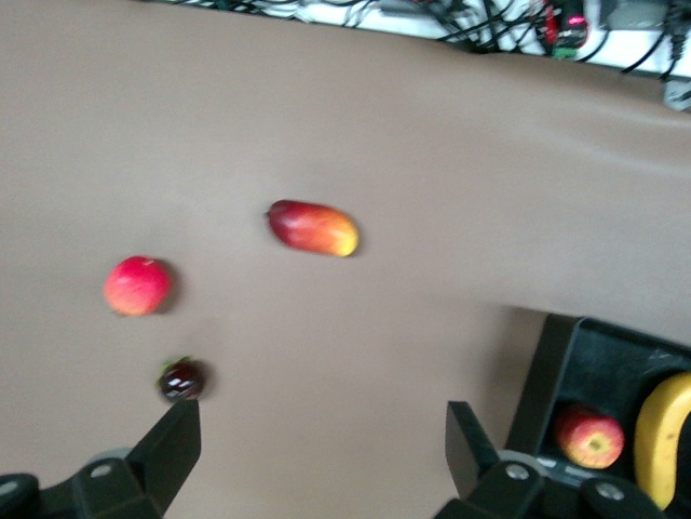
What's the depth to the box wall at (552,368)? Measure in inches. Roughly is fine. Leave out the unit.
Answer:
20
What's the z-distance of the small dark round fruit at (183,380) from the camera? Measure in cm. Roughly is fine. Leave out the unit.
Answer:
56
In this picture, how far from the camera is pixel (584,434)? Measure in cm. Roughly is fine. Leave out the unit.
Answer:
50
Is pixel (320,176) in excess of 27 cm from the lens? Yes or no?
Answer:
yes
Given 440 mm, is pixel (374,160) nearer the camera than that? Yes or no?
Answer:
no
